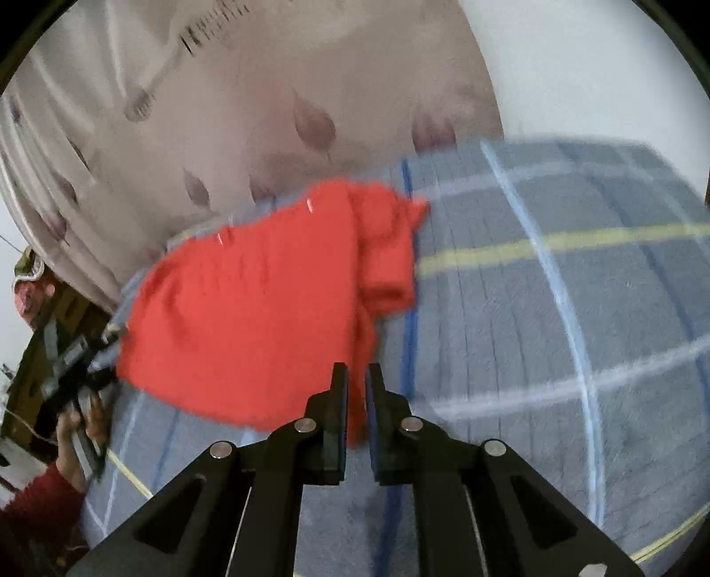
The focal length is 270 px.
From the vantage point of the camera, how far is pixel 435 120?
10.19 inches

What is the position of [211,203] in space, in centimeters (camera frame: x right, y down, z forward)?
(-27.0, -18.9, 44.5)

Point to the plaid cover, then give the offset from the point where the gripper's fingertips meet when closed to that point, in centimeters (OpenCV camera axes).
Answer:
(554, 310), offset (13.2, -3.1, 1.4)

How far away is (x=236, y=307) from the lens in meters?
0.251

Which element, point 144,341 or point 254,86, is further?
point 144,341

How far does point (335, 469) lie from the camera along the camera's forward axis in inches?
2.66

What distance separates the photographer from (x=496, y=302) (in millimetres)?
167

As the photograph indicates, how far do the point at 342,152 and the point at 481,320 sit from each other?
0.274 metres

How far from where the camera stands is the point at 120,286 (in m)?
0.647

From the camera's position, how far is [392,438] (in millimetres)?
78

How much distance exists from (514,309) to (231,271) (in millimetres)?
283

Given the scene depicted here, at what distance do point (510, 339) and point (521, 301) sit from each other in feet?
0.100

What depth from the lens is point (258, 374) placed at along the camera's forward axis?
199 millimetres

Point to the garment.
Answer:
(249, 310)

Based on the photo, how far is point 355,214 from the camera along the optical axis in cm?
24.3

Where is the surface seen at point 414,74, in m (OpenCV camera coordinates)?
(0.066, -0.247, 0.213)

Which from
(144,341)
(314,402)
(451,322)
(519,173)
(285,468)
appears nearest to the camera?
(285,468)

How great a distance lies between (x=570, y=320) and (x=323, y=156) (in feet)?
1.099

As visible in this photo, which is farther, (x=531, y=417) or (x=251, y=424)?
(x=251, y=424)
